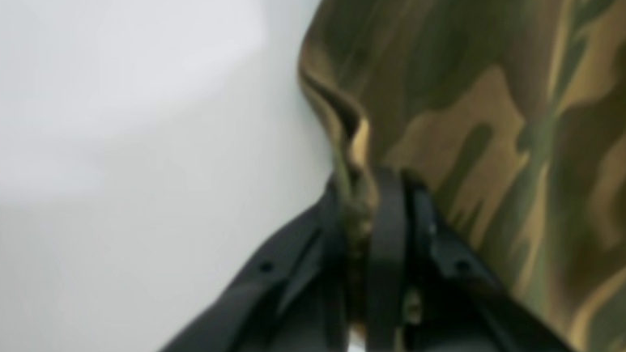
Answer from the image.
**What distance separates the point at (128, 61) from the camera, in m? Round it. Number only.**
0.13

**camera to the point at (74, 269) distance pls
Answer in m. Round it. Number only.**
0.13

**Estimate the distance between the camera and the point at (49, 69). Answer in m. Round it. Number only.**
0.14

